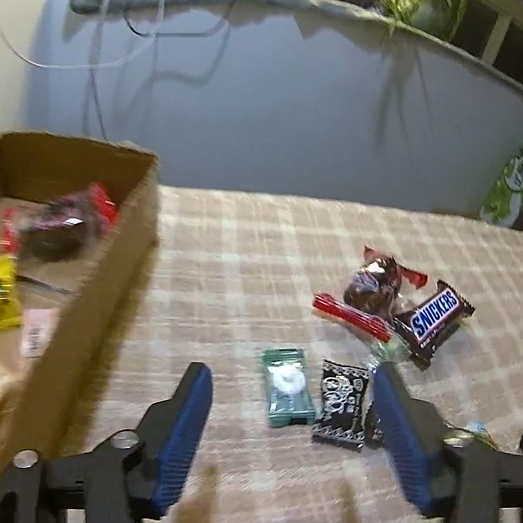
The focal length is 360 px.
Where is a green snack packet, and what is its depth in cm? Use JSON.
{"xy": [285, 364], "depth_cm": 20.1}
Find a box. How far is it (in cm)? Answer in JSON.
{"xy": [104, 275], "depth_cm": 15.4}
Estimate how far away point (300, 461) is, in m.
0.165
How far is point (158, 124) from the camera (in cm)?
62.5
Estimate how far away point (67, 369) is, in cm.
13.0
